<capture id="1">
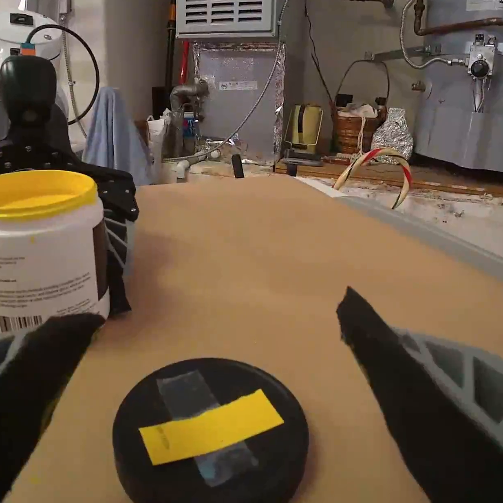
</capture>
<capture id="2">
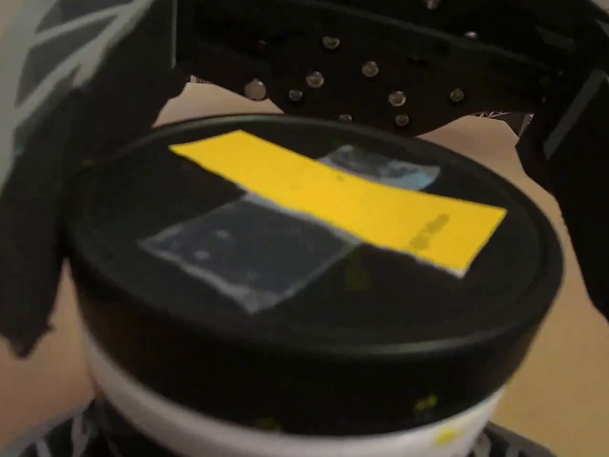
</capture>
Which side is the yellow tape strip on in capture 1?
left
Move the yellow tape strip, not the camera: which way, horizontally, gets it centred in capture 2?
left
